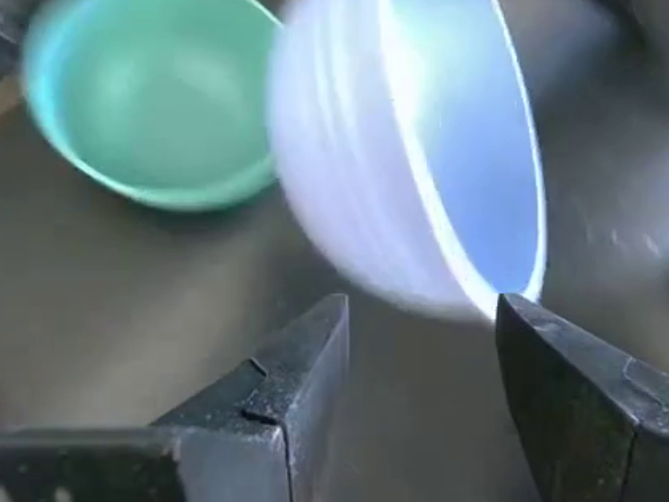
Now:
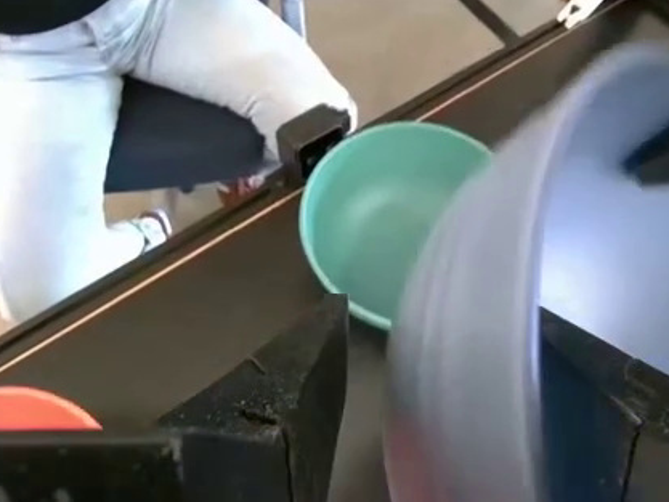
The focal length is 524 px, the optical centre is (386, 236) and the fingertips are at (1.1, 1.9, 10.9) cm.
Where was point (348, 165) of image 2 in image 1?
[91, 39]
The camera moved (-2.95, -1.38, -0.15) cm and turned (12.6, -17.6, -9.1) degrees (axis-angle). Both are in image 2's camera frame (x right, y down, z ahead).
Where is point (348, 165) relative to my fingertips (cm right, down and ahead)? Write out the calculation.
Same point in image 1: (91, 39)
Lens distortion: too large to triangulate
Estimated depth ≈ 35.8 cm
Right of the camera = (x - centre x) × depth / focal length = (348 - 386) × 35.8 / 524 = -2.6 cm
Down from the camera = (y - centre y) × depth / focal length = (165 - 236) × 35.8 / 524 = -4.9 cm
From the fingertips = (right, down, depth) - fingertips = (-2.6, -4.9, 35.8) - (1.1, 1.9, 10.9) = (-3.7, -6.8, 24.9) cm
Would the fingertips close on that exact spot? no
